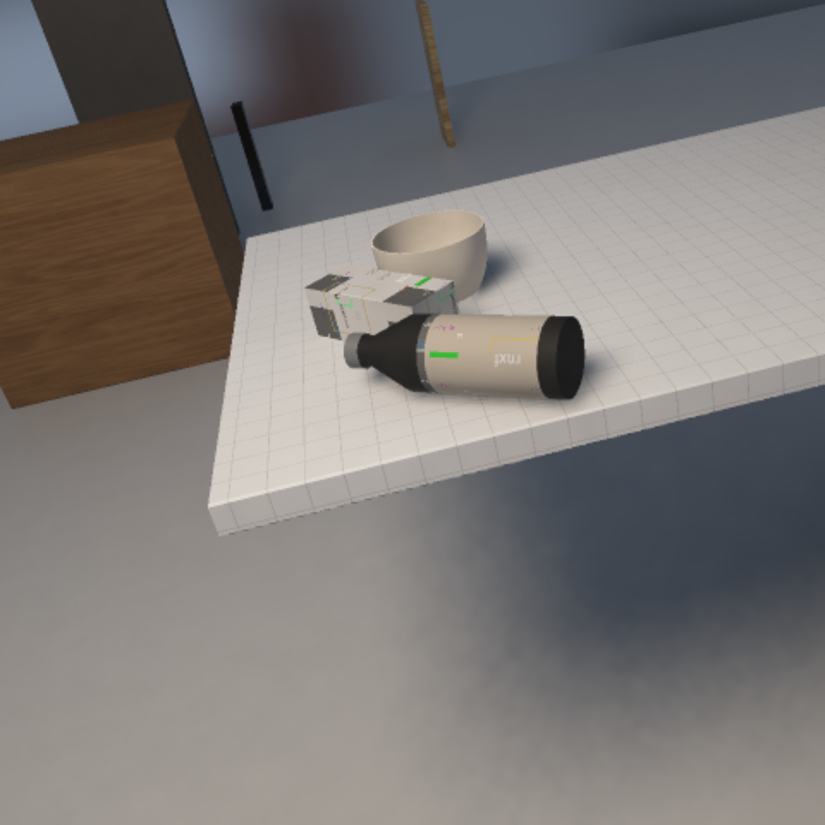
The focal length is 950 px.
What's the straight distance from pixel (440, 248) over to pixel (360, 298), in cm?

9.3

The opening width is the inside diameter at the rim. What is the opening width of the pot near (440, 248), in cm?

10.9

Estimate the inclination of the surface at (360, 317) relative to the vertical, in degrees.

0

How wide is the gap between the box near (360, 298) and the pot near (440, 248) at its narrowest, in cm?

1.0

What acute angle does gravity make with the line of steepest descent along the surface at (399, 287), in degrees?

90

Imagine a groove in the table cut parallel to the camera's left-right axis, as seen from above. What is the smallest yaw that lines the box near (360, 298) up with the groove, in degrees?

43

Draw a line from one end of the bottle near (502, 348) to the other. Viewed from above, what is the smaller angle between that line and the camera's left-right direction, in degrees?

27

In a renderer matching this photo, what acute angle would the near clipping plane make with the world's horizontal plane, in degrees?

61

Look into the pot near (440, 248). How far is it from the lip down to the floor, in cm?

5.7

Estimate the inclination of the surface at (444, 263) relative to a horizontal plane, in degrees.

86

